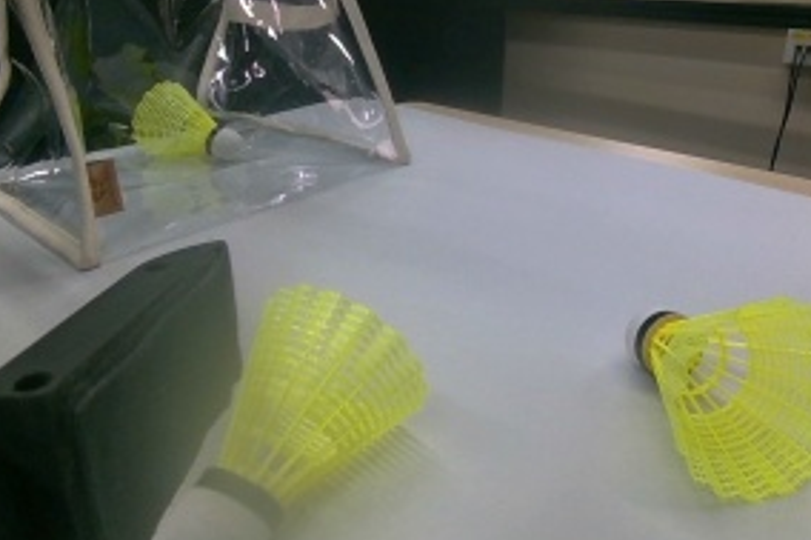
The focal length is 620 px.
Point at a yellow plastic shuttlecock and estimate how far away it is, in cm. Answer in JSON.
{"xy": [758, 415], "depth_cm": 21.4}
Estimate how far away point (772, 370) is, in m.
0.21
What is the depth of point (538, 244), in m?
0.37
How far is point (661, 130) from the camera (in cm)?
139.6
